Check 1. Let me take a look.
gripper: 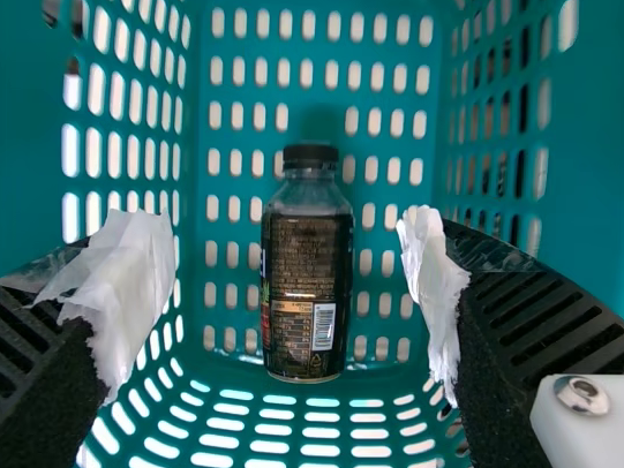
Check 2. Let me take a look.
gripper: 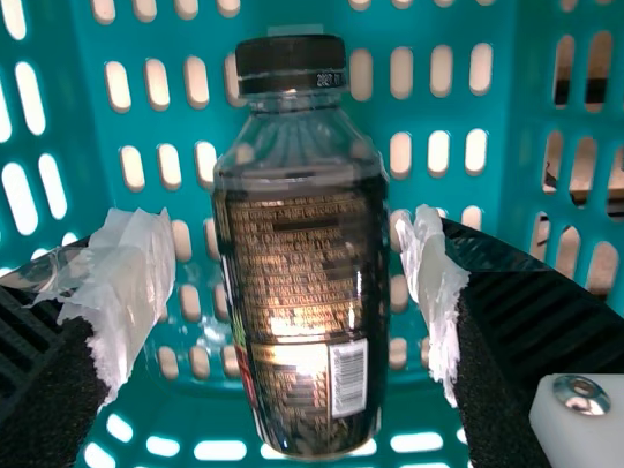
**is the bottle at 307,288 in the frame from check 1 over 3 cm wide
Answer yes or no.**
yes

